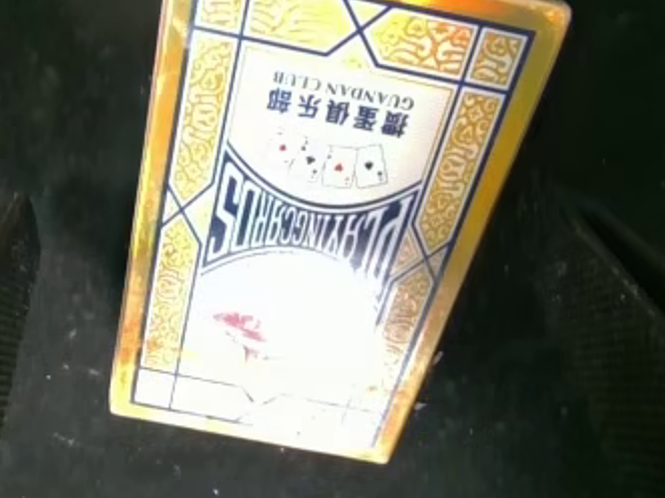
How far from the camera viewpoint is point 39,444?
150mm

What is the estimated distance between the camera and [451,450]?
157 mm

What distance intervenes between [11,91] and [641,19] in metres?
0.11

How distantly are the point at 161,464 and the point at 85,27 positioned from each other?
0.10m

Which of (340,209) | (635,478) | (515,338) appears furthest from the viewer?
(515,338)

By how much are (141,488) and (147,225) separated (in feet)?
0.25

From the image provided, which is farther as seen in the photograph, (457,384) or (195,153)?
(457,384)

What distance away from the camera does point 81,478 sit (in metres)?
0.15

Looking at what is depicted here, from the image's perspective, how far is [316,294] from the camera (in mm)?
127

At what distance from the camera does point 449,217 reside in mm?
122

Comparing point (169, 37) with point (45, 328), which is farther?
point (45, 328)

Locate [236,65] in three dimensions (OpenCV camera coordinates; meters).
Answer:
(-0.016, -0.030, 0.105)

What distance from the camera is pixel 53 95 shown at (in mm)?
114

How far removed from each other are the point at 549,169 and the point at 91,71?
0.09m

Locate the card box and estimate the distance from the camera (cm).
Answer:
(336, 189), 11.7 cm

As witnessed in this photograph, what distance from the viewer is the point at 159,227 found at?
0.388ft

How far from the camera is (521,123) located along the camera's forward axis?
11.5cm

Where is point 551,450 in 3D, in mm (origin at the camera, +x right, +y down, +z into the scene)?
(49, 46, 159)
